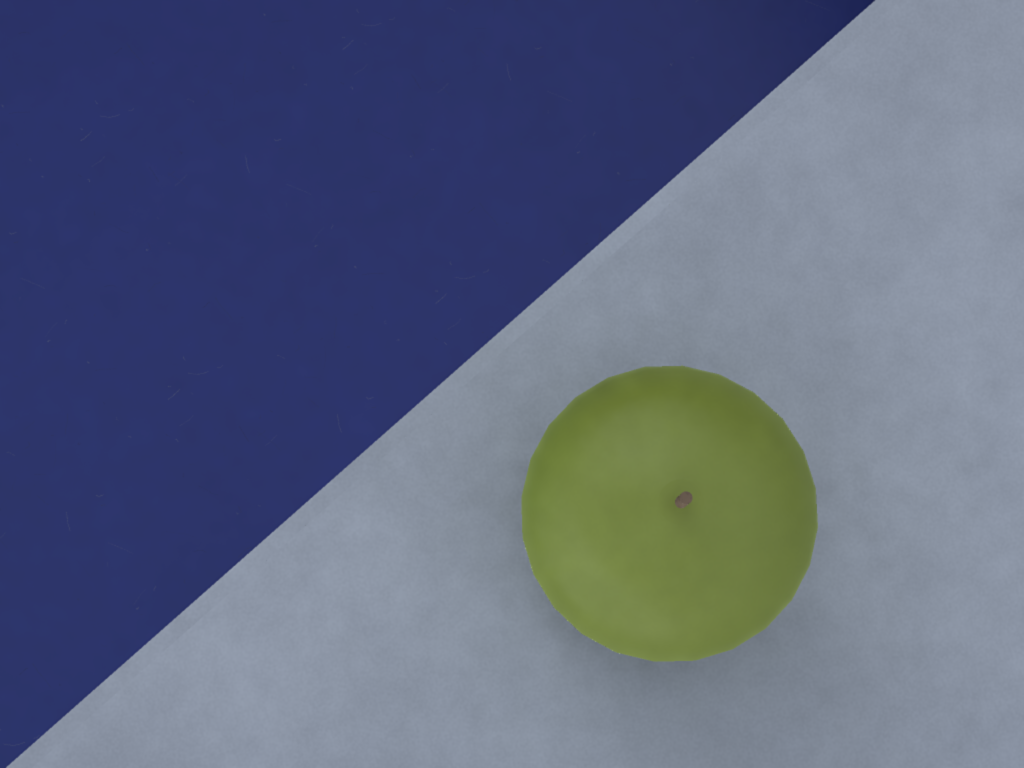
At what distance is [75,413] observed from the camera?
1.027 meters

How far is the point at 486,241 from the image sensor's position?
1043 mm

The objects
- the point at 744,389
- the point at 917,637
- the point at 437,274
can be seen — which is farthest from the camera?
the point at 437,274

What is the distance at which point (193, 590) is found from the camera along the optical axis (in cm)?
101.2

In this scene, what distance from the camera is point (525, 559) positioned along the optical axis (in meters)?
0.403

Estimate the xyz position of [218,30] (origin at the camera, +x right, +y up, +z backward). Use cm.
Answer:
(-18.0, 21.7, -106.3)

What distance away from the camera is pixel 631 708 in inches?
15.65

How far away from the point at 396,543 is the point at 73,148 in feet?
2.343

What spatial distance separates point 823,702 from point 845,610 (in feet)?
0.071

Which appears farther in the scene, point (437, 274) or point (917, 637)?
point (437, 274)

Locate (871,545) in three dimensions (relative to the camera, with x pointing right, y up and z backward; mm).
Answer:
(84, -38, -403)

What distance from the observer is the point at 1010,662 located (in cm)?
39.9

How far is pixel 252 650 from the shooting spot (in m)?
0.400

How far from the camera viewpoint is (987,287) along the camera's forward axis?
41.2 cm

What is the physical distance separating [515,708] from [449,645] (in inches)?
0.82

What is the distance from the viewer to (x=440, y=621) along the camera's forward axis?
40.1 centimetres

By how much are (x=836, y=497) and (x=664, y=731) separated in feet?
0.222

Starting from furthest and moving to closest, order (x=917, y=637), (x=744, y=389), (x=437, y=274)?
(x=437, y=274), (x=917, y=637), (x=744, y=389)

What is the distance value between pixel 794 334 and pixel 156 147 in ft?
2.339

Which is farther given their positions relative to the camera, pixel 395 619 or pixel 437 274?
pixel 437 274

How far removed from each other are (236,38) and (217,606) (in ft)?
2.358

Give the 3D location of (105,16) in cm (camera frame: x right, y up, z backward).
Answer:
(-25.0, 22.6, -106.4)

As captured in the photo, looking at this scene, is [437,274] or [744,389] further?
[437,274]
